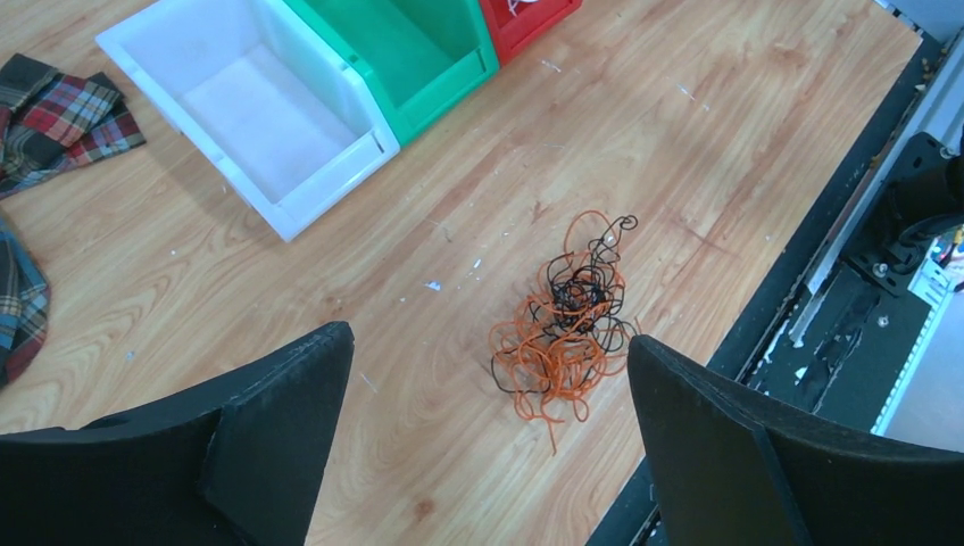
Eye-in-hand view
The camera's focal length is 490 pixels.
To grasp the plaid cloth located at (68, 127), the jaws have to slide left.
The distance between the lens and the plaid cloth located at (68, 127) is 38.3 cm.
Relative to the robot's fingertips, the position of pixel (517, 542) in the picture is lower.
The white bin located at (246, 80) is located 40.1 cm from the end effector's fingertips.
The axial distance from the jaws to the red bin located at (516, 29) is 37.1 cm.
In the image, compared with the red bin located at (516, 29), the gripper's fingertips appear lower.
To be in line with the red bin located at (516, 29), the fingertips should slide 1.7 cm to the right.
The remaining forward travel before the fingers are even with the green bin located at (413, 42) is 38.7 cm.
